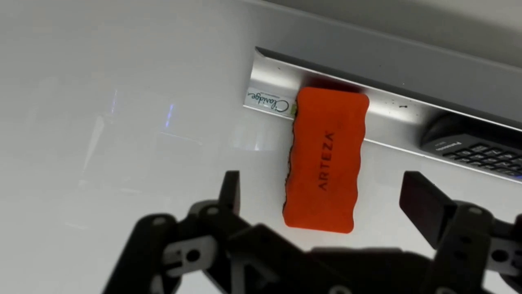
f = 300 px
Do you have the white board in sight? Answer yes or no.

yes

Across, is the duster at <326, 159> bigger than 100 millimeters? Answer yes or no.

no

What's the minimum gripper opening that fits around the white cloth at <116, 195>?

not in the image

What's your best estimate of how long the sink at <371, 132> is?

no sink in view

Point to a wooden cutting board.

not in this picture

